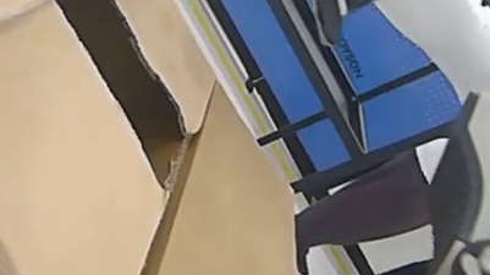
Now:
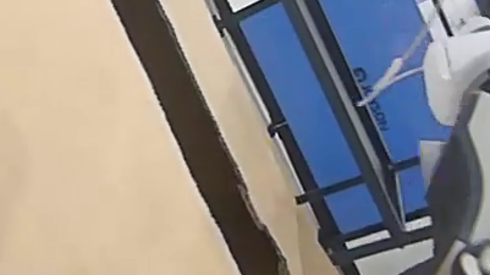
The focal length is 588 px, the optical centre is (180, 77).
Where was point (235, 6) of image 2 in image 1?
out of view
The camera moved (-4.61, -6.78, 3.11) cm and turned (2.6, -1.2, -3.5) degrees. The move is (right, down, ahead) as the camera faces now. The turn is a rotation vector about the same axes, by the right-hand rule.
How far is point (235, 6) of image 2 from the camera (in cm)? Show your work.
In image 1: out of view, so can't triangulate
Estimated depth ≈ 345.5 cm
